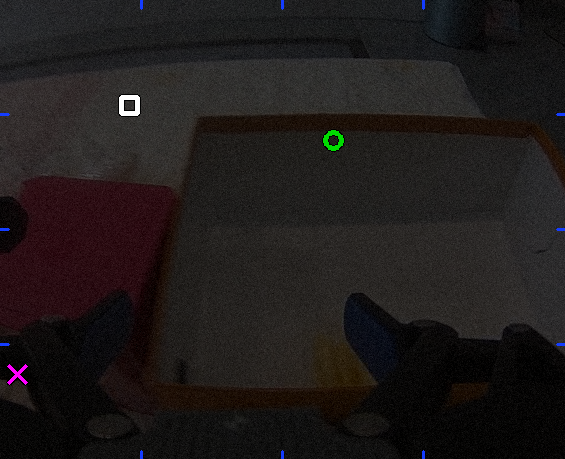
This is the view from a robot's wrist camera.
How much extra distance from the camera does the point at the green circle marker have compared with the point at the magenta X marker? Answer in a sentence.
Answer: Depth difference is 25.8 centimetres.
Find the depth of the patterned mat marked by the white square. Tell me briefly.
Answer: Looks like 51.8 centimetres.
